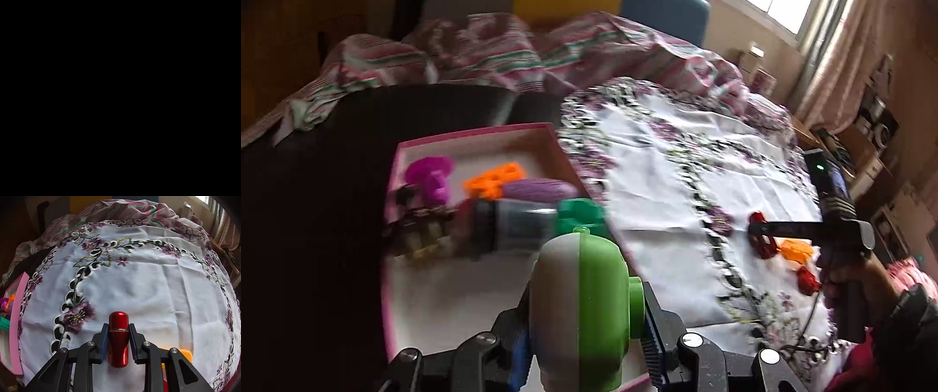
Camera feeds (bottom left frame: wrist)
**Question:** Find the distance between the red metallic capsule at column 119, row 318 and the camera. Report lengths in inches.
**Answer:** ~4.4in

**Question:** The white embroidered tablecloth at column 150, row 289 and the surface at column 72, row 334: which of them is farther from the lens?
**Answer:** the white embroidered tablecloth at column 150, row 289

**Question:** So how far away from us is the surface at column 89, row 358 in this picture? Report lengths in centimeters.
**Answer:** ~6.2cm

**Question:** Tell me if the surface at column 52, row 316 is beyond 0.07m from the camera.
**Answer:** yes

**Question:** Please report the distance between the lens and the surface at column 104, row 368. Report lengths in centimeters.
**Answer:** ~10.4cm

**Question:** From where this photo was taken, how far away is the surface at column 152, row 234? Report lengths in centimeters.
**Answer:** ~24.0cm

